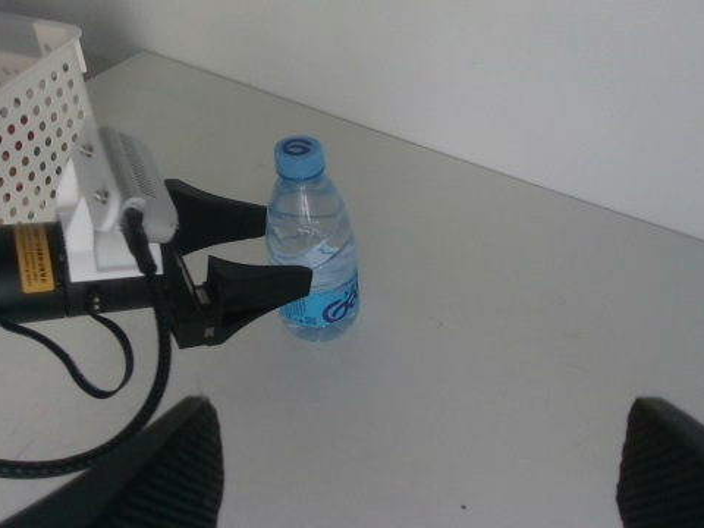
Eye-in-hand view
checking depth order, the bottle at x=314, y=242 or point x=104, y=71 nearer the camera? the bottle at x=314, y=242
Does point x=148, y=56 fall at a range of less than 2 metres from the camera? yes
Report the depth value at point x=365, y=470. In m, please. 0.451 metres
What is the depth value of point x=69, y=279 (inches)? 13.7 inches
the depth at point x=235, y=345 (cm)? 53.3 centimetres
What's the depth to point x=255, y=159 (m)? 0.707 metres
